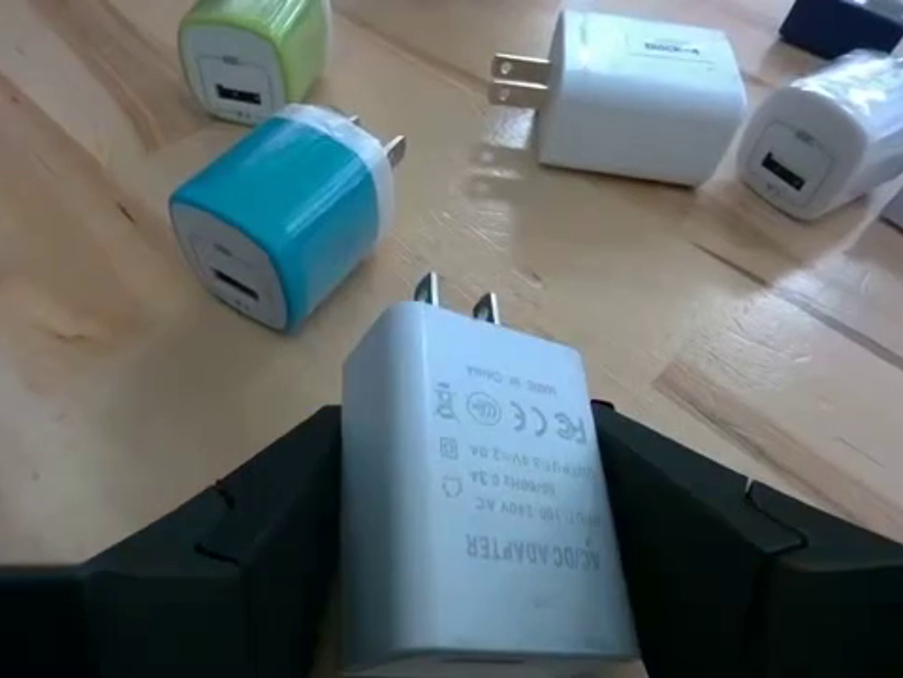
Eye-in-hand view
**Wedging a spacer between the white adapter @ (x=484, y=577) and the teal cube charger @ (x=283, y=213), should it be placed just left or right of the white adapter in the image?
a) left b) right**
a

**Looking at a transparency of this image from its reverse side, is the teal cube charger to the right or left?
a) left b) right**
b

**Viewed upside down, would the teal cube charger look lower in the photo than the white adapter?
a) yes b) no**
a

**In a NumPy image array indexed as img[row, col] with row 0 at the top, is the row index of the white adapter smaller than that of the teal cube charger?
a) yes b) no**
b

